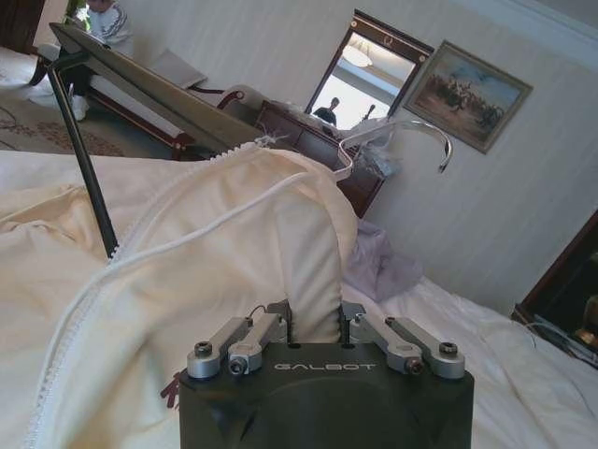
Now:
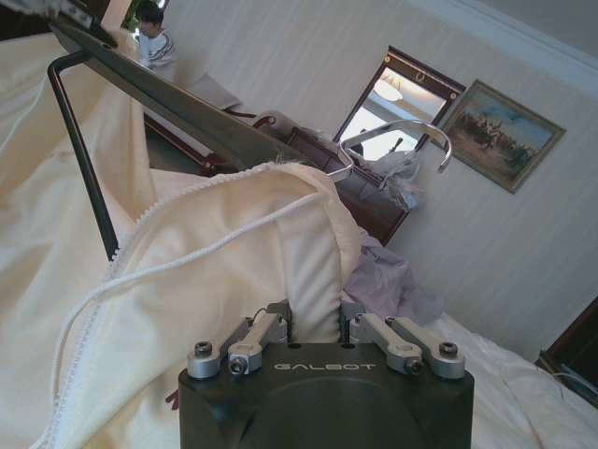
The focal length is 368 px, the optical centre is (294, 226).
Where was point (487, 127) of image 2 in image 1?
[457, 89]
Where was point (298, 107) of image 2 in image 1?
[266, 79]
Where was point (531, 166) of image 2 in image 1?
[501, 126]
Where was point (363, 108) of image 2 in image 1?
[332, 76]
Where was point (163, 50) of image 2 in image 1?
[117, 25]
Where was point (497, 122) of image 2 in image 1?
[467, 82]
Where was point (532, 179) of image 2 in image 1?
[502, 138]
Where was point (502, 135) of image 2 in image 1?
[472, 96]
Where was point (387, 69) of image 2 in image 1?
[354, 34]
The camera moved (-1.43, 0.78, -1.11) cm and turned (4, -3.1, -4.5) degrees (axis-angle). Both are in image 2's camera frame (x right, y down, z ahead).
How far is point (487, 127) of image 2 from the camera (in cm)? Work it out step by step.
In image 1: (457, 89)
Lens distortion: small
With the camera's turn undone = (457, 89) rotated by (-4, 3.1, 4.5) degrees = (487, 128)
Parallax in y = 128 − 127 = 1 px, too small to triangulate
Depth by eye ≈ 301.2 cm
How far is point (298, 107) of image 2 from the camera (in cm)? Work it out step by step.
In image 1: (266, 79)
Lens distortion: small
With the camera's turn undone = (266, 79) rotated by (-4, 3.1, 4.5) degrees = (297, 107)
Parallax in x = 297 − 298 = -1 px, too small to triangulate
Depth by eye ≈ 350.0 cm
